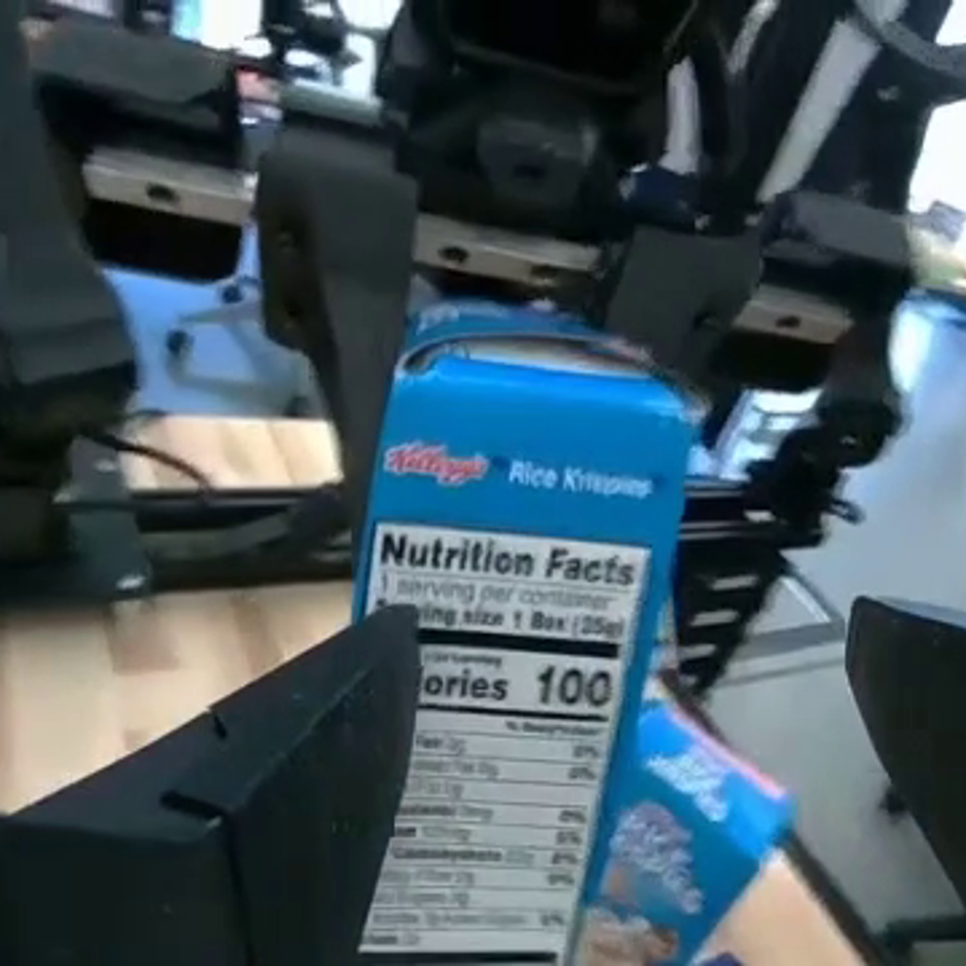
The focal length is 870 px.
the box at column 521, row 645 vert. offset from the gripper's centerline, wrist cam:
Down by 13 mm.
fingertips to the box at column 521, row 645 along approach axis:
23 mm.
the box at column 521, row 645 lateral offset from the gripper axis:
Left by 15 mm.
